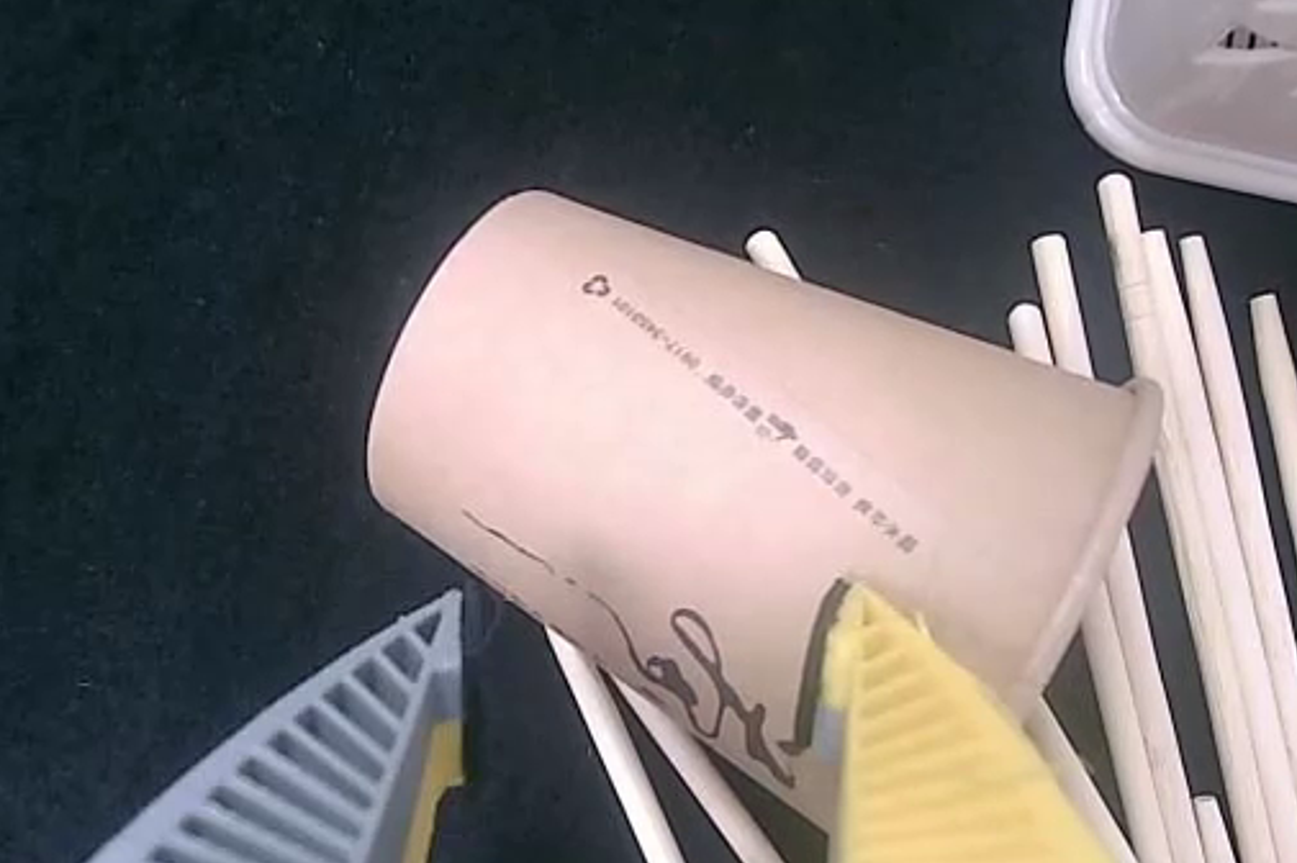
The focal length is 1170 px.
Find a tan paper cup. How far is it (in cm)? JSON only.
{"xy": [663, 437], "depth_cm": 14.0}
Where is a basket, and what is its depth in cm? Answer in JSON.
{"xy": [1257, 42], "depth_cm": 17.4}
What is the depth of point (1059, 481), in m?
0.129
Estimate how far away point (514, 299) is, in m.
0.150
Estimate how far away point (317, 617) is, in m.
0.190
